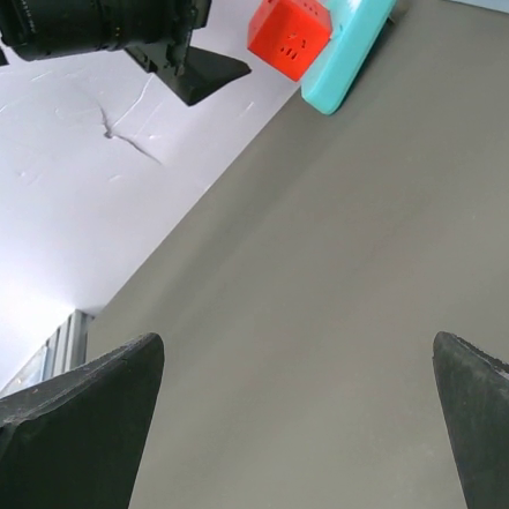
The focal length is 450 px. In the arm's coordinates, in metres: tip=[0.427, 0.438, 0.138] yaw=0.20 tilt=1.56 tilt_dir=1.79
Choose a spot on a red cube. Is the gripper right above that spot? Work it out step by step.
Red cube: at (290, 31)
Where the gripper would land: (447, 438)
Gap right in the picture ≈ -0.039 m
Gap up in the picture ≈ 0.352 m
Picture right, in the arm's axes = (cos(yaw), sin(yaw)) = (cos(0.20), sin(0.20)) = (0.980, 0.199)
Picture up, in the arm's axes = (-sin(yaw), cos(yaw)) = (-0.199, 0.980)
Move = gap right × picture right + gap up × picture up = -0.039 × (0.980, 0.199) + 0.352 × (-0.199, 0.980) = (-0.108, 0.337) m
Goal = tip + move = (0.427, 0.438) + (-0.108, 0.337) = (0.319, 0.775) m
Distance to move = √((-0.108)² + 0.337²) = 0.354 m
Lined up (within 0.02 m)? 0.354 ≥ 0.02, so no
